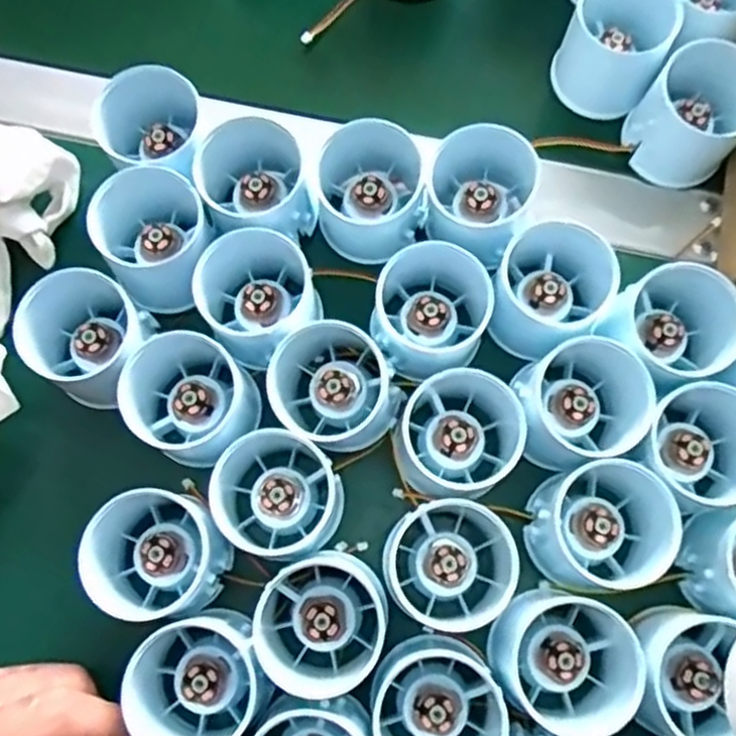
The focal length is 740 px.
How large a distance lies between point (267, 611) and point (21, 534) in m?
0.132

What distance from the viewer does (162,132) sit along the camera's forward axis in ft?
1.205

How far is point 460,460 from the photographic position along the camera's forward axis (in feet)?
1.103

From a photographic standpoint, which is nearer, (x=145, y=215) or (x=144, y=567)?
(x=144, y=567)

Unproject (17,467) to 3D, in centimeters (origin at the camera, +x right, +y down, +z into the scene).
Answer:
(-17.0, 4.8, 35.9)

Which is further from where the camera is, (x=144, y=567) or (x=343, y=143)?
(x=343, y=143)

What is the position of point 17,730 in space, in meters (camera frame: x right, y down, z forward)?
(-0.126, 0.131, 0.267)

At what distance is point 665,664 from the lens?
1.026 ft

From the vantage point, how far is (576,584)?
0.334 metres

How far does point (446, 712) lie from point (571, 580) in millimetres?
83

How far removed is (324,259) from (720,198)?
8.27 inches

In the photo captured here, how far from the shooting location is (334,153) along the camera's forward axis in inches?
14.56

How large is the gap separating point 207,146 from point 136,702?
0.791 feet

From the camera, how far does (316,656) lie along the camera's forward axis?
0.332 m

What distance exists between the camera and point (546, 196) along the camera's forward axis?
410 mm

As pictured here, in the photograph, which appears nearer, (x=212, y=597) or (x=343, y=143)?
(x=212, y=597)

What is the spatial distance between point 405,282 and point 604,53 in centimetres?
16.1

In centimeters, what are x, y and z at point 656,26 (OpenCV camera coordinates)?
(14.8, -17.5, 38.0)

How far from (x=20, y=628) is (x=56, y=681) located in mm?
88

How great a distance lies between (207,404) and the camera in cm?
33.7

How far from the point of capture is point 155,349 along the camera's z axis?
0.326 metres
